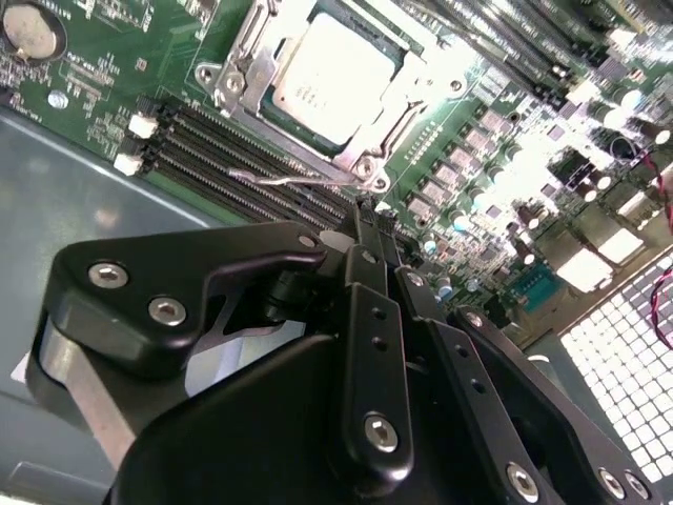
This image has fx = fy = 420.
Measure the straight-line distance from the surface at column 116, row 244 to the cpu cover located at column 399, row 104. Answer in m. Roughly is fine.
0.14
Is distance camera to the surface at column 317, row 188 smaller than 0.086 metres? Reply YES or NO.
NO
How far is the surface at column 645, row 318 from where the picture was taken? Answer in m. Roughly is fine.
0.18
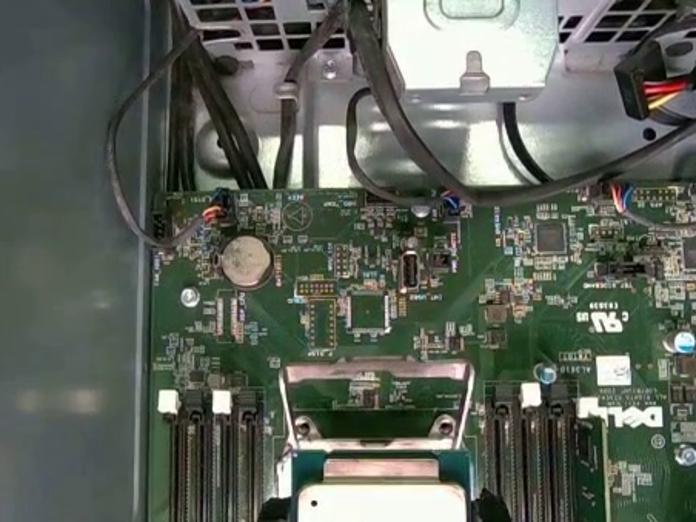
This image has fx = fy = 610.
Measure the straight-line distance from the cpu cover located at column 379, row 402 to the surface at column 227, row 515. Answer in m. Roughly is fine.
0.07
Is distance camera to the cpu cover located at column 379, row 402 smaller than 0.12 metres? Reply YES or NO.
NO
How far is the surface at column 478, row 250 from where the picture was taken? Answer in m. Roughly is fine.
0.25
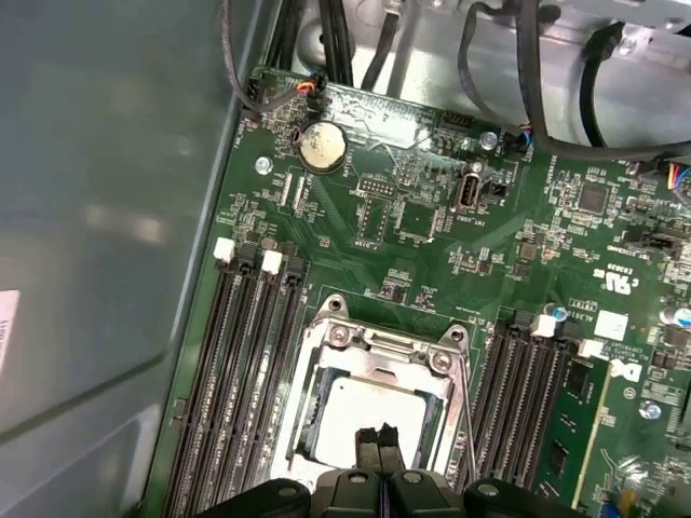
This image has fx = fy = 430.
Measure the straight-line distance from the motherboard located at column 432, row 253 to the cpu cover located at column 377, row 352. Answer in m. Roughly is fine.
0.05
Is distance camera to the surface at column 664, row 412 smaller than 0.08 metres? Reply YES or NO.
NO
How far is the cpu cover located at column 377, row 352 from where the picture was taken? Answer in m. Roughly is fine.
0.19
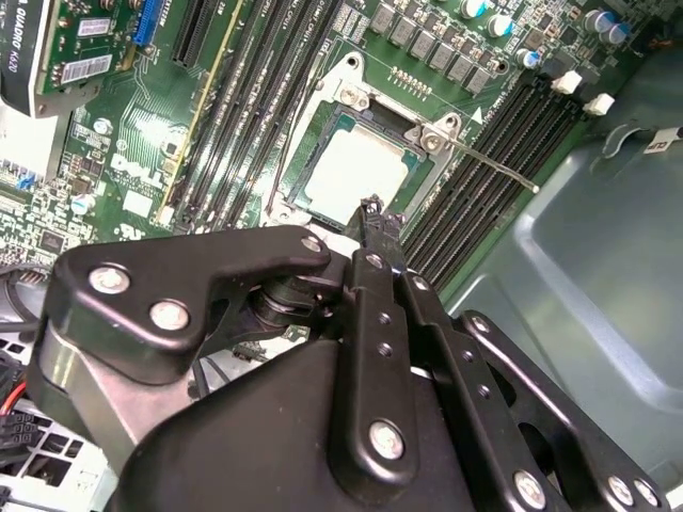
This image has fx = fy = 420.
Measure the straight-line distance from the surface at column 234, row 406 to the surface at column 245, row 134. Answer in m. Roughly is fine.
0.17
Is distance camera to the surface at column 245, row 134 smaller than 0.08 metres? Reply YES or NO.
NO
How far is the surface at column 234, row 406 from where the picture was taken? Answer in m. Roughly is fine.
0.06
